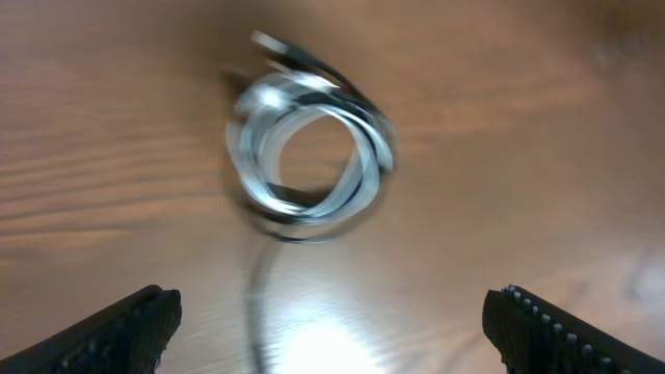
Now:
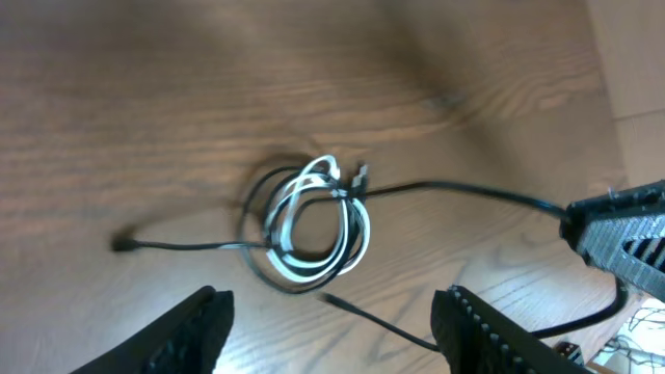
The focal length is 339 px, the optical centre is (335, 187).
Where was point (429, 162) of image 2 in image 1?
[598, 130]
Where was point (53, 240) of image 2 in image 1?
[214, 218]
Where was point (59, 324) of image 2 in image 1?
[223, 295]
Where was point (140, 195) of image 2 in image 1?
[284, 175]
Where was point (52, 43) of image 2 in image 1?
[205, 30]
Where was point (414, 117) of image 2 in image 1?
[578, 75]
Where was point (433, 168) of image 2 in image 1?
[604, 137]
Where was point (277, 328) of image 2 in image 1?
[419, 316]
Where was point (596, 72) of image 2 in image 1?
out of view
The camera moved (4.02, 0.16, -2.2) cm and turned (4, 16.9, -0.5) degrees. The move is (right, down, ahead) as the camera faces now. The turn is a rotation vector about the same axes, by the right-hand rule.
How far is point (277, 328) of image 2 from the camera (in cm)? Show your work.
Same point in image 1: (419, 316)
Lens distortion: small
Corrected for the turn = (419, 316) rotated by (-4, -16.9, 0.5) degrees = (317, 340)
Parallax in x = 317 − 277 = 40 px
Pixels from centre = 317 − 335 = -18 px
Depth = (focal length × move right − pixels from centre × move ahead) / parallax = (339 × 4.02 − (-18) × (-2.2)) / 40 = (1362.78 − 39.6) / 40 = 1323.18 / 40 = 33.1 cm
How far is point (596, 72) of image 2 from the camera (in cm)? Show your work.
Same point in image 1: out of view, so can't triangulate
Depth by eye ≈ 69.8 cm
